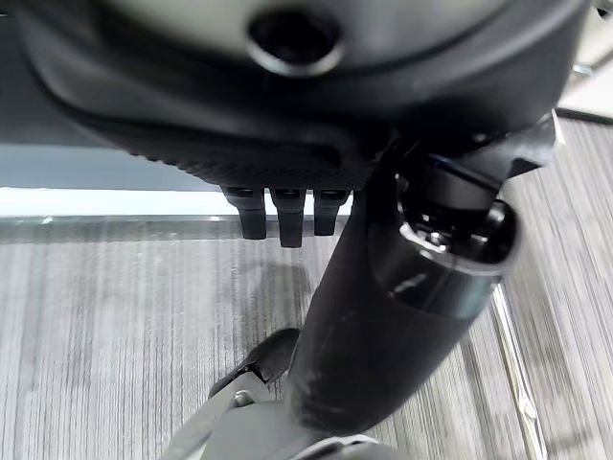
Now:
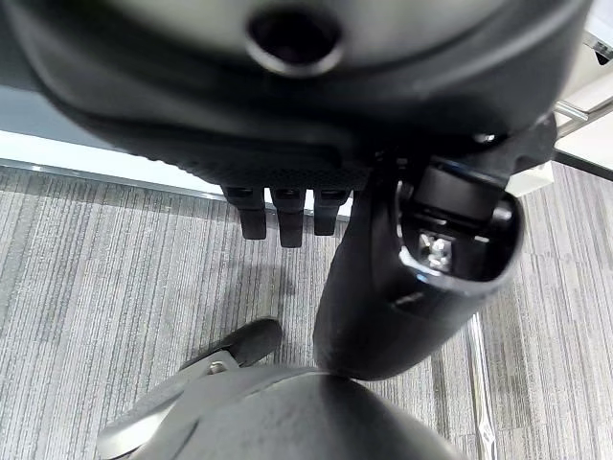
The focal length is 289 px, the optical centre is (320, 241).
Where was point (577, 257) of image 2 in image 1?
[598, 216]
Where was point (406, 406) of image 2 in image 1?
[442, 392]
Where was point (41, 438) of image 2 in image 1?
out of view
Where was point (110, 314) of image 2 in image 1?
[134, 349]
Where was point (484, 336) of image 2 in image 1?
[510, 310]
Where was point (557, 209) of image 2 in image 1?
[570, 167]
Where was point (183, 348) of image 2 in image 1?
[209, 371]
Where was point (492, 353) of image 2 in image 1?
[522, 326]
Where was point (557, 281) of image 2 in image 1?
[581, 243]
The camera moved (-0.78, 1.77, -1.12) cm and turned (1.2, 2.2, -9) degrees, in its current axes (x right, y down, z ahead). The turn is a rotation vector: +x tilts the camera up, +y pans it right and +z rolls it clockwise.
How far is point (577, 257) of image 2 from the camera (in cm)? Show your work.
In image 1: (598, 216)
Lens distortion: small
With the camera's turn undone = (598, 216) rotated by (-1.2, -2.2, 9) degrees = (577, 264)
Shift in y = 264 - 257 = 7 px, too small to triangulate
Estimated depth ~ 96.6 cm
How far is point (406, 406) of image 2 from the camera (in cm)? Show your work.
In image 1: (442, 392)
Lens distortion: small
With the camera's turn undone = (442, 392) rotated by (-1.2, -2.2, 9) degrees = (405, 414)
Shift in y = 414 - 406 = 8 px, too small to triangulate
Estimated depth ~ 64.6 cm
